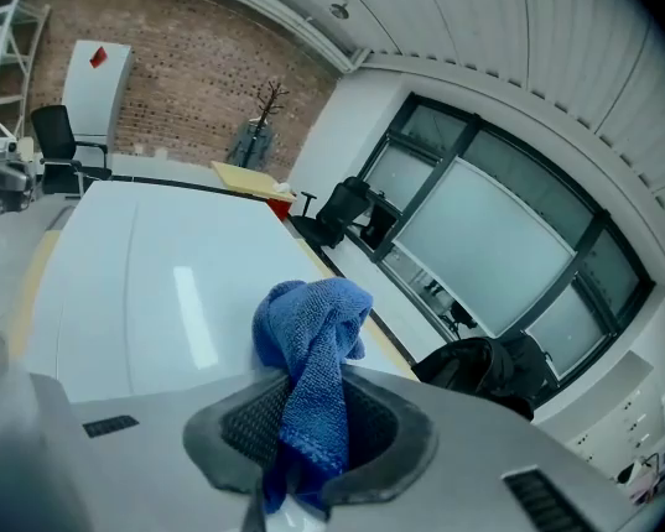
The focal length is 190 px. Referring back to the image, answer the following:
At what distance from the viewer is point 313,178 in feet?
9.20

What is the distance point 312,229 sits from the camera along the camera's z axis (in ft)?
6.98

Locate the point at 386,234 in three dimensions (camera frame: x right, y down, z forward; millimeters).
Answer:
(716, -414, 2431)

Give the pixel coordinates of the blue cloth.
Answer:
(311, 369)

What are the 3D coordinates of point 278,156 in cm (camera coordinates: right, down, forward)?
(-87.6, -184.8, 282.0)

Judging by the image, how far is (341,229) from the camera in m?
2.03

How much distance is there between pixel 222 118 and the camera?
1889 millimetres

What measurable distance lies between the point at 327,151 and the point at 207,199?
2.88 meters

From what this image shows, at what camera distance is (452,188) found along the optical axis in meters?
1.97

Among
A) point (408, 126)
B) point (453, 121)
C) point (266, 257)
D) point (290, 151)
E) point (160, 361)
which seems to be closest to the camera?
point (160, 361)

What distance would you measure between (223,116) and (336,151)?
164.3 cm

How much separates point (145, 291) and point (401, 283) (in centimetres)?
249.5

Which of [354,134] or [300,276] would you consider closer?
[300,276]

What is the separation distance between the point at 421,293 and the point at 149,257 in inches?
99.94

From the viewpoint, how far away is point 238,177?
131.3cm

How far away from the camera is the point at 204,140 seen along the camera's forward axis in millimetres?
1950

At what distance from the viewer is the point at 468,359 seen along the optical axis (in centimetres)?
56.5

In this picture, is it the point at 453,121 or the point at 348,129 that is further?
the point at 348,129
